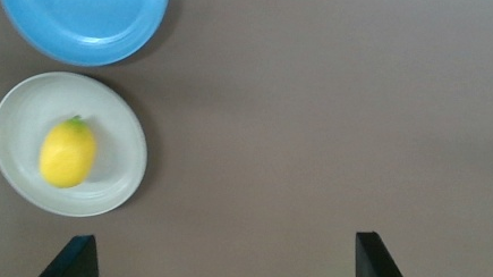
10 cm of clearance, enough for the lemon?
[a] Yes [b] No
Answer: a
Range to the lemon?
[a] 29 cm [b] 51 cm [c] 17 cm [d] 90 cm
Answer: b
